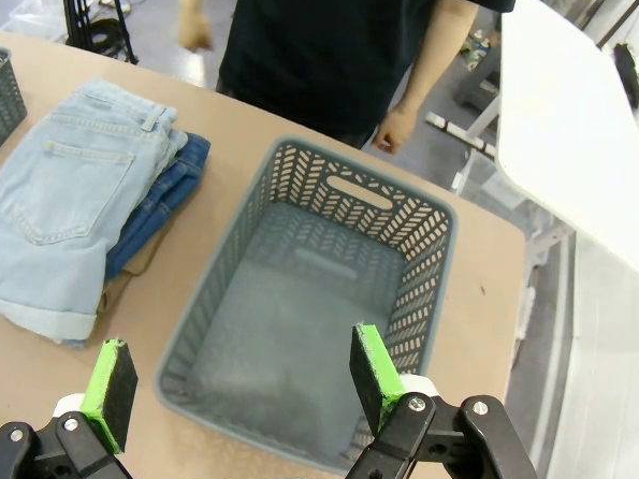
The z-distance from the camera to the darker mid-blue shorts at x=166, y=193 is 44.5 cm.
The darker mid-blue shorts at x=166, y=193 and the spot at x=257, y=374 sit about 23.8 cm from each other.
The photo places the spot at x=78, y=158 at a depth of 37.6 cm.
The camera depth at the spot at x=37, y=366 is 35.8 cm.
Depth-wise, of the spot at x=115, y=44 and the spot at x=303, y=197, the nearer is the spot at x=303, y=197.
The spot at x=39, y=96 lies at roughly 50.7 cm from the camera.
